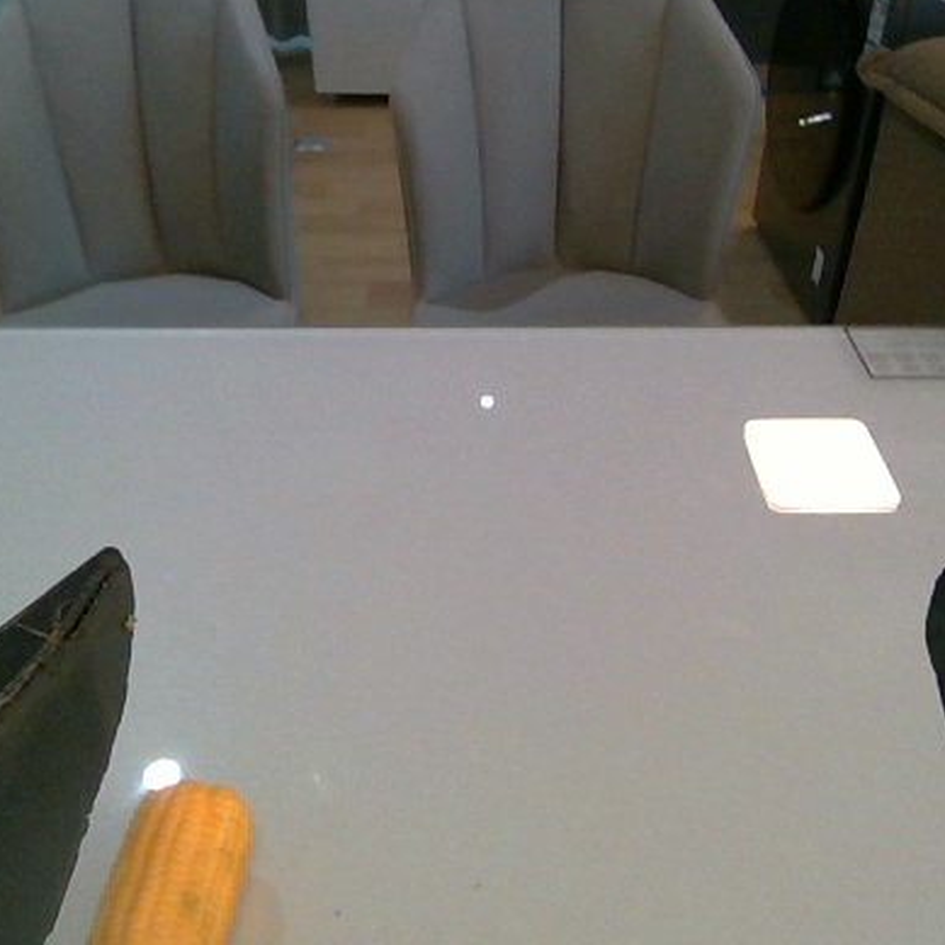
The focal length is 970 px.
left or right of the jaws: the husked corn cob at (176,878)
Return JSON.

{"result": "left"}

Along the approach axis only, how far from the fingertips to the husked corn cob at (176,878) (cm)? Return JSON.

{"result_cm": 14.7}

